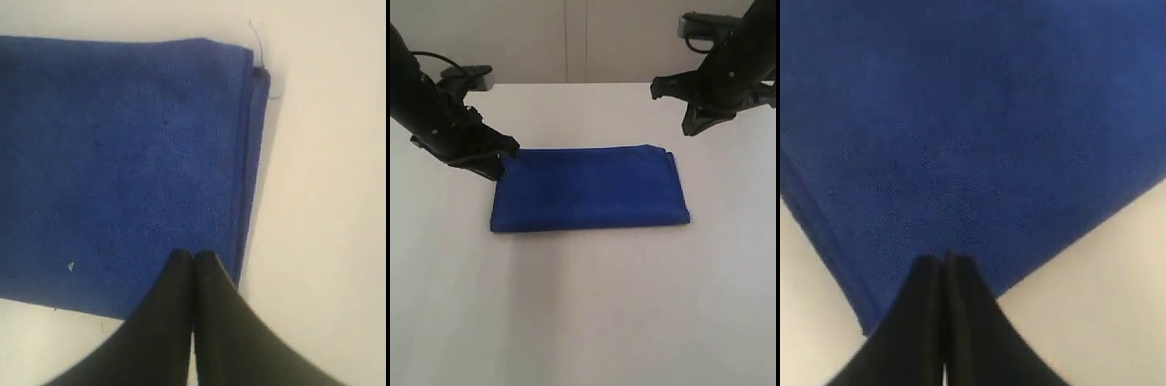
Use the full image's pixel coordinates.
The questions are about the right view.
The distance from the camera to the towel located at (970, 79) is 21.9 cm.
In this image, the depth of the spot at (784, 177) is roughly 20.1 cm.
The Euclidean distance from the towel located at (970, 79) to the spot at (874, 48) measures 4.1 cm.
